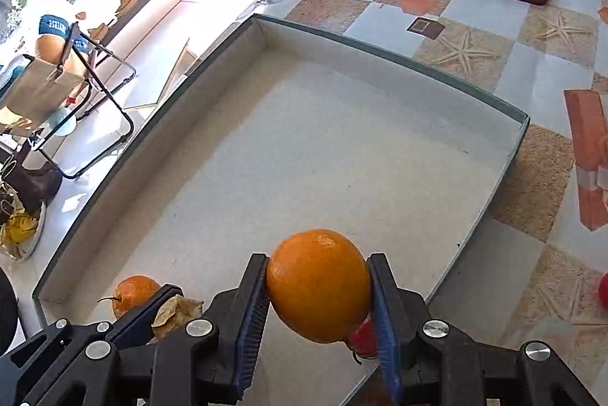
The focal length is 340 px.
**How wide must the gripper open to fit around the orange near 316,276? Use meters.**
Around 0.032 m across.

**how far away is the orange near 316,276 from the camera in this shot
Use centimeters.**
Maybe 9.8 cm.

